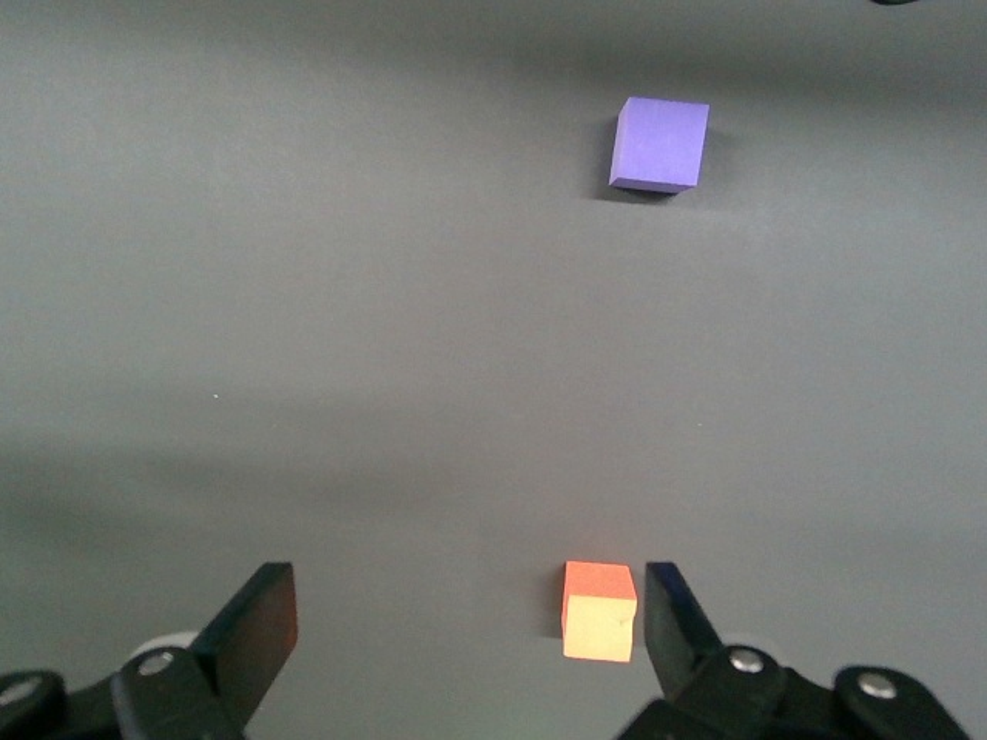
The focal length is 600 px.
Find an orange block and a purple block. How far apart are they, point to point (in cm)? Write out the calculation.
Orange block: pixel (597, 611), depth ≈ 53.5 cm
Purple block: pixel (660, 144), depth ≈ 45.9 cm
Difference in the image plane ≈ 39.3 cm
Depth difference = 53.5 − 45.9 = 7.6 cm
Total distance = √(difference in the image plane² + depth difference²) = √(39.3² + 7.6²) = 40.0 cm
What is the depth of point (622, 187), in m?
0.516
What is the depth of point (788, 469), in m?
0.558
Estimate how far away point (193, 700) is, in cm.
9.6
